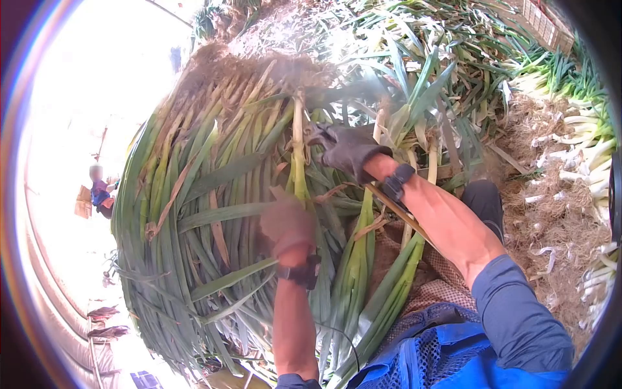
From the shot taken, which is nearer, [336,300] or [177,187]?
[177,187]

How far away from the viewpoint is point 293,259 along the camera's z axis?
315mm

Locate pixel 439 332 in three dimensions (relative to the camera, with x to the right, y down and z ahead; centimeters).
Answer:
(18.4, 21.6, 22.1)

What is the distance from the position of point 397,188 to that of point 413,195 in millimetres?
27

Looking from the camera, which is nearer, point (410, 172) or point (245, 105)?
point (410, 172)

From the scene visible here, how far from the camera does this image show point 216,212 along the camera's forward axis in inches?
14.93

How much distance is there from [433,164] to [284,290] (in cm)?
49.3

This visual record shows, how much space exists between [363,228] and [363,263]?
0.269 feet

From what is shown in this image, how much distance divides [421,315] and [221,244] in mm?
468

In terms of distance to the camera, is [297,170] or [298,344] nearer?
[298,344]

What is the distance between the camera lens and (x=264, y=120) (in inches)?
18.96

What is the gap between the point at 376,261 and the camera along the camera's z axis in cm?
44.0

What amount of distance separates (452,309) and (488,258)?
6.33 inches

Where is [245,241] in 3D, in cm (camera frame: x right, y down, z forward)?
(-17.5, 9.8, 41.0)

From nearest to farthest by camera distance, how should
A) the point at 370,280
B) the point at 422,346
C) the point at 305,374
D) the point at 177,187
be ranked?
the point at 422,346, the point at 305,374, the point at 177,187, the point at 370,280

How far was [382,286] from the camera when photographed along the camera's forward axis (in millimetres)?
405

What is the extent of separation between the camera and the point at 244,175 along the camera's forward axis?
1.401ft

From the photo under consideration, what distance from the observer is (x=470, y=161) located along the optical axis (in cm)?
65.4

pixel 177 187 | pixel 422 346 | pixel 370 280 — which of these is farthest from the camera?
pixel 370 280

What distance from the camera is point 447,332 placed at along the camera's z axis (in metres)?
0.216

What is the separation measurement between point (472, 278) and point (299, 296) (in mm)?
271

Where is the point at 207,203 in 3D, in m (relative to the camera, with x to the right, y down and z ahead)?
(-0.253, 0.014, 0.378)

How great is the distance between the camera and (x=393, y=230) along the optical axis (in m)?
0.478
